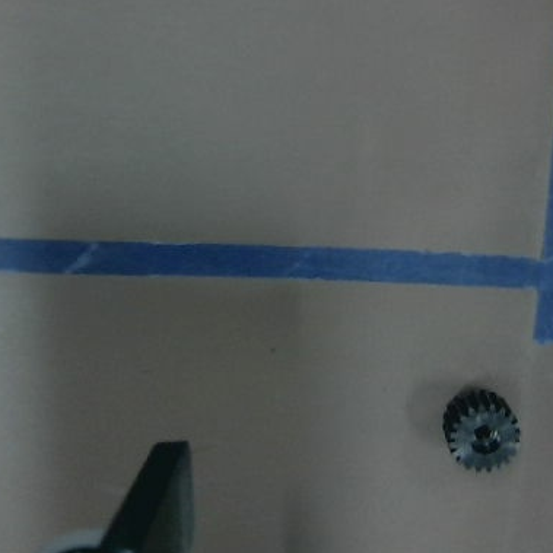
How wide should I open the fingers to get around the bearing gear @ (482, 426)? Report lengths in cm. 2
